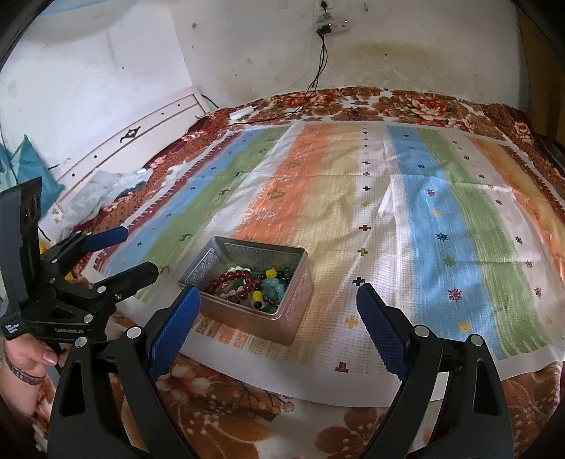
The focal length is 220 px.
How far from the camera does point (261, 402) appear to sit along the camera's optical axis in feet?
0.58

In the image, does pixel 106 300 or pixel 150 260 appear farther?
pixel 150 260

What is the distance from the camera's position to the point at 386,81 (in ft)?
2.65

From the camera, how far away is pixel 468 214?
29.6 cm

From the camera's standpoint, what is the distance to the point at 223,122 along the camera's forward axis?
3.515 feet

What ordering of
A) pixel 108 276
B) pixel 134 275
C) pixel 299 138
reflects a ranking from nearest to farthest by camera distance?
1. pixel 134 275
2. pixel 108 276
3. pixel 299 138

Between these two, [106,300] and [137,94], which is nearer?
[106,300]

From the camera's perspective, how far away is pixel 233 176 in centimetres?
57.4

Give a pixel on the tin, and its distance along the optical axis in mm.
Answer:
(297, 307), 223 mm

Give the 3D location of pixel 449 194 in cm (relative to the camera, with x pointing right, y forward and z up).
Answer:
(34.8, 34.7, 7.8)

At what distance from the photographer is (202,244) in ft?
1.26

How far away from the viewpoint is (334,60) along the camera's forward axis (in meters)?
0.83

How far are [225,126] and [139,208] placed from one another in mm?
680

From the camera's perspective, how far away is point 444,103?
2.147 feet

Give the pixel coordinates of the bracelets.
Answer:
[254, 282]

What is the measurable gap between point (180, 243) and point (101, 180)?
0.69 m

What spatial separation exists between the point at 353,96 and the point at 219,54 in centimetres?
85.8

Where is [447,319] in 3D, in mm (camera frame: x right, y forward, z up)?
(199, 187, -106)

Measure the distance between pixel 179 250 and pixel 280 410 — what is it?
0.33 metres
